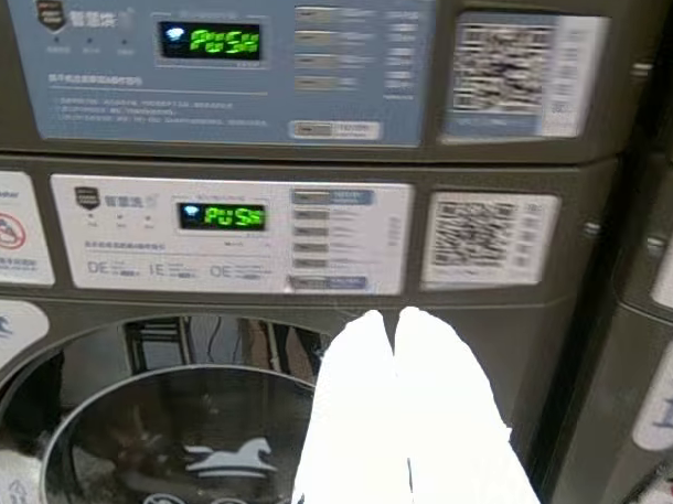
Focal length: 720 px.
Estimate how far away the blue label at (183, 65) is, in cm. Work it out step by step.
True size ≈ 27.8 cm
Edge pixels: (22, 60), (425, 74)
Size in the image = √((425 - 22)² + (74 - 60)²) = 403 px
Distance = focal length × true size / size in the image = 720 × 27.8 / 403 = 49.7 cm
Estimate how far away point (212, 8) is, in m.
0.469
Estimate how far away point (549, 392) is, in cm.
75.4
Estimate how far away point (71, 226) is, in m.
0.576
